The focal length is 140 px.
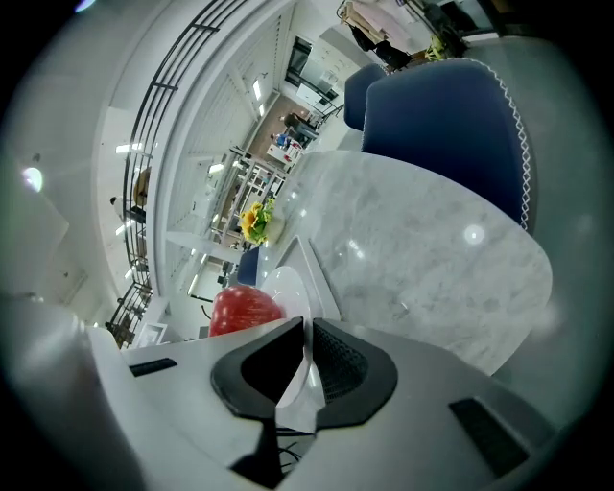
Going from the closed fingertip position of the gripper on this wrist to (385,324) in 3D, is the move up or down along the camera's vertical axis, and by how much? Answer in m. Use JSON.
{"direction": "down", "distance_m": 0.035}

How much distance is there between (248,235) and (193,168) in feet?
12.91

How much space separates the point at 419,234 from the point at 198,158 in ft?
13.85

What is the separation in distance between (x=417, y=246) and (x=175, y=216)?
14.895 ft

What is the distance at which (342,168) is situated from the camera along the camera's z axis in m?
0.37

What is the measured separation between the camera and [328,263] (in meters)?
0.28

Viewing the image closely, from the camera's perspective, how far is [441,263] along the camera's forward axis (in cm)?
12.0

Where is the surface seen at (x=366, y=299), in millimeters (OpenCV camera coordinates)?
(79, 66, 184)

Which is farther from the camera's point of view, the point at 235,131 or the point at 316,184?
the point at 235,131

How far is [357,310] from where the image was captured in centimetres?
19.0

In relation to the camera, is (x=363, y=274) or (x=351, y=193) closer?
(x=363, y=274)

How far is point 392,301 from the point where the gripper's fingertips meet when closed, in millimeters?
117

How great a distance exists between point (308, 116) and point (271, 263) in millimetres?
8314

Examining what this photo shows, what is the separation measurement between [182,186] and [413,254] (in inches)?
169.81

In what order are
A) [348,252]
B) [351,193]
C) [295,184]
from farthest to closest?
[295,184], [351,193], [348,252]

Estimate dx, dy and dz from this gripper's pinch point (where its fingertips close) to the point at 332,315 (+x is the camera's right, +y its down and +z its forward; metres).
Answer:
(0.042, 0.043, 0.095)

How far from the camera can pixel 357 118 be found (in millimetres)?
545

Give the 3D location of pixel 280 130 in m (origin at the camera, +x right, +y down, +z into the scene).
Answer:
(-1.374, -5.917, 5.935)

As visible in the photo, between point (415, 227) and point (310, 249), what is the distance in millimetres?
215

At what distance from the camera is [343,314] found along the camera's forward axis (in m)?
0.21

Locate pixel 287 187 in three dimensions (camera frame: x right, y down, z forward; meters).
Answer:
(-0.134, -0.400, 0.872)

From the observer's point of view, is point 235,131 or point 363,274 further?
point 235,131

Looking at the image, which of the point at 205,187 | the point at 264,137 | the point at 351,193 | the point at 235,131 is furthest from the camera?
the point at 264,137

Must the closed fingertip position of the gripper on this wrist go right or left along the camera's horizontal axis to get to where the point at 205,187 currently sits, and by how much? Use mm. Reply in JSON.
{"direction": "left", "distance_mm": 2042}

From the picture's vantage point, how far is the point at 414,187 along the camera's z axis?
16.9cm

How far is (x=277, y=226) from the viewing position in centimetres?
58.9

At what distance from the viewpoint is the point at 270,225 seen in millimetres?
576
